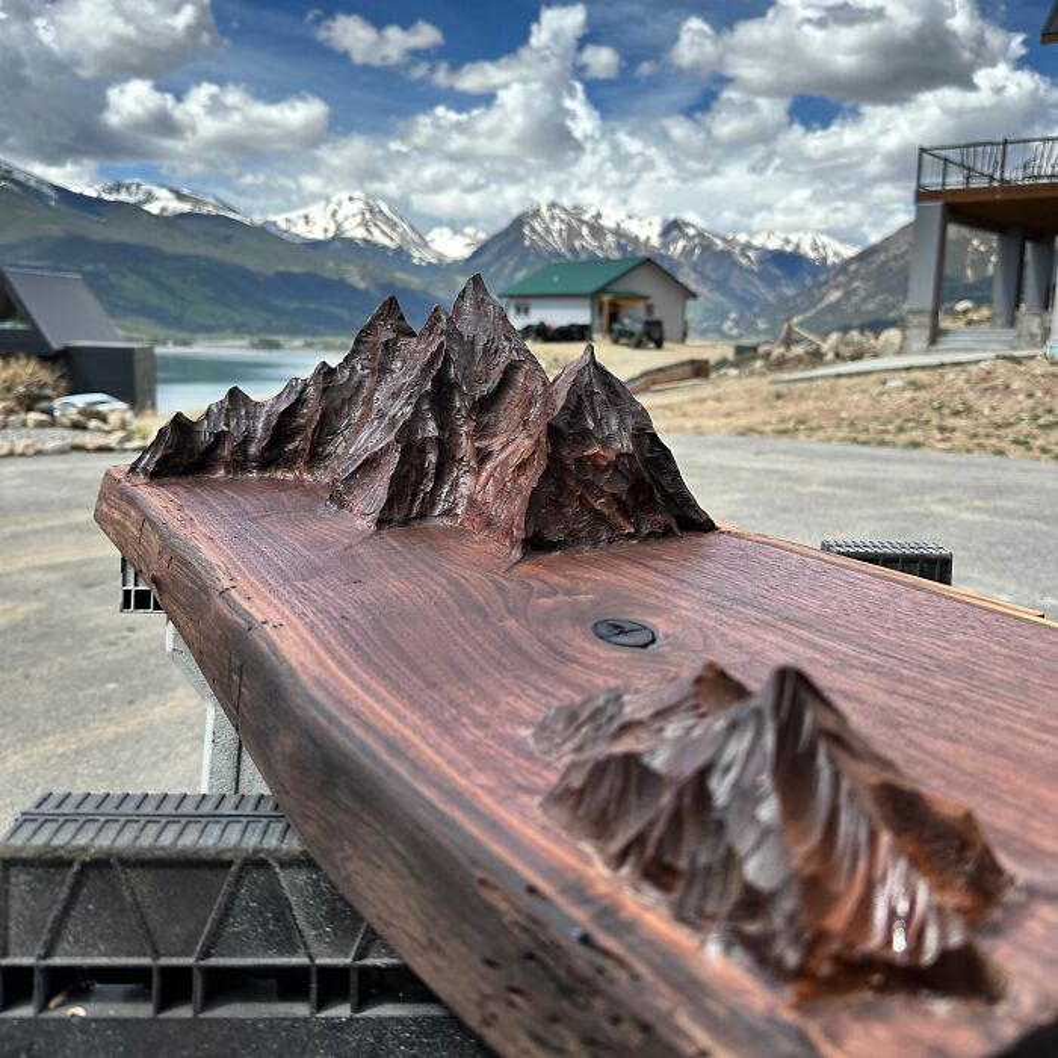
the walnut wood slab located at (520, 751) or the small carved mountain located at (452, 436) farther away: The small carved mountain.
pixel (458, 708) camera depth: 684mm.
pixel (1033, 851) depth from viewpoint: 657mm.
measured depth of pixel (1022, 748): 678mm.
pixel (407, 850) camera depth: 664mm.
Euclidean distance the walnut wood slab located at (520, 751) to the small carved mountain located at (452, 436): 191mm.
